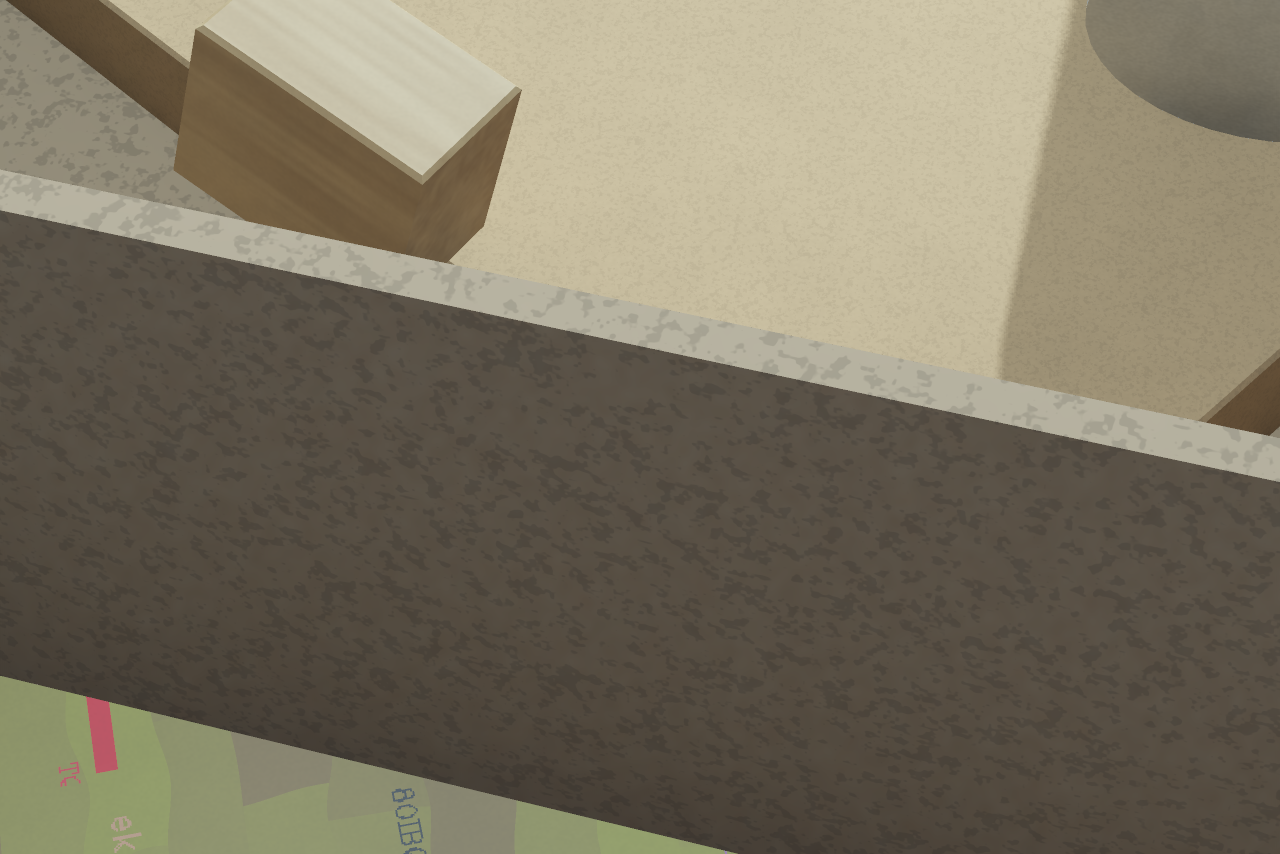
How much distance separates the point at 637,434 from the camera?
0.452 meters

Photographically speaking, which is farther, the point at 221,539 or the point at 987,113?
the point at 987,113

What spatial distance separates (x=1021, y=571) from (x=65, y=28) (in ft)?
0.848

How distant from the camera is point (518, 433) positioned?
18.09 inches

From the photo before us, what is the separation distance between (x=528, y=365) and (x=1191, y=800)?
11.7cm

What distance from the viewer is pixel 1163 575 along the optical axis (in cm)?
44.2

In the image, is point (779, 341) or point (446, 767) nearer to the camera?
point (779, 341)

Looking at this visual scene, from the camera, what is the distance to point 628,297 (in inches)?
22.24

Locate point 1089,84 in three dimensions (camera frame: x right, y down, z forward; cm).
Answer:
(7.9, -6.0, 59.3)

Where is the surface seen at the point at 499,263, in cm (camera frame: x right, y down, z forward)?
(-2.4, -2.8, 57.0)

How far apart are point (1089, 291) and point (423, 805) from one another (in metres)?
0.140

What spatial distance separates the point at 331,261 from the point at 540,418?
3.5 centimetres

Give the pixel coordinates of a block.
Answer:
[344, 124]

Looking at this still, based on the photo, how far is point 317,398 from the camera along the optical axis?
46.7 cm

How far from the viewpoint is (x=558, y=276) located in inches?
22.36

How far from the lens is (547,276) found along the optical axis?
568 mm

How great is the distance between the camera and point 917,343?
55.7cm
